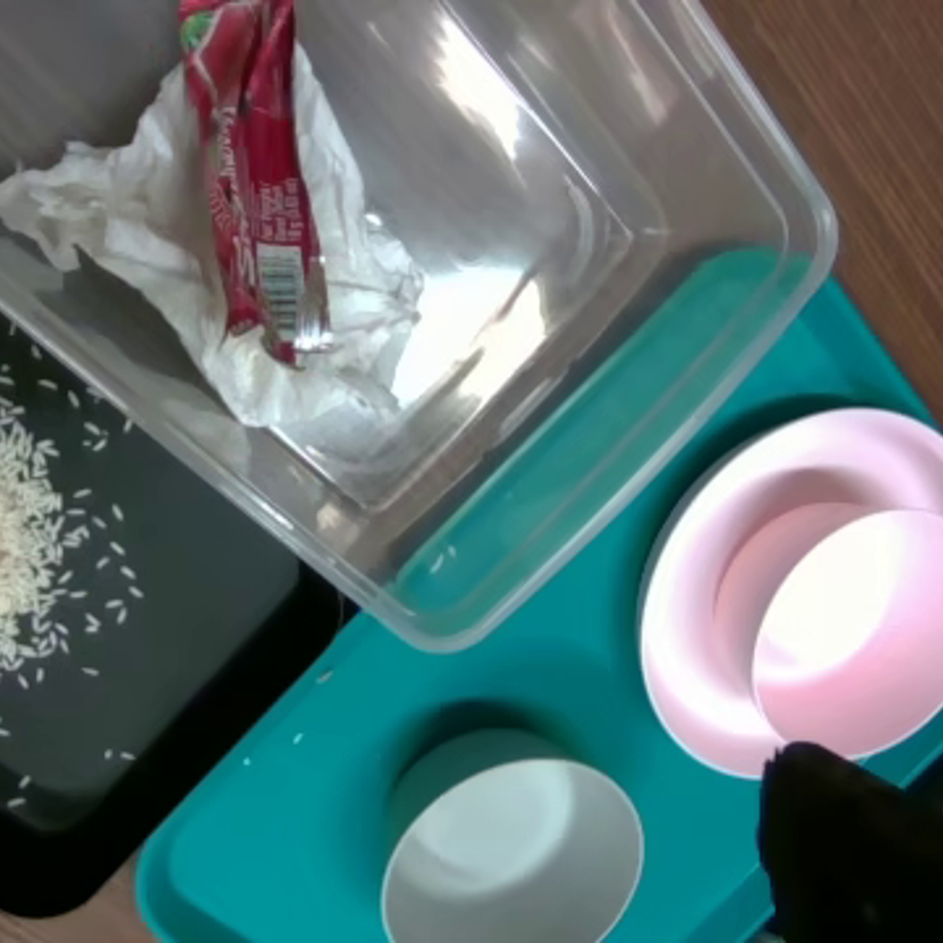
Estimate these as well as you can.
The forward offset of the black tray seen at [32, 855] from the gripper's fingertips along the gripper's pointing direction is 179 millimetres.
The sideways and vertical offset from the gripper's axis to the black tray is 138 millimetres left and 230 millimetres down.
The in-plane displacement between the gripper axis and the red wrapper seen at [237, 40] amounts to 38 millimetres left and 77 millimetres up.
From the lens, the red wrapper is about 265 millimetres away.
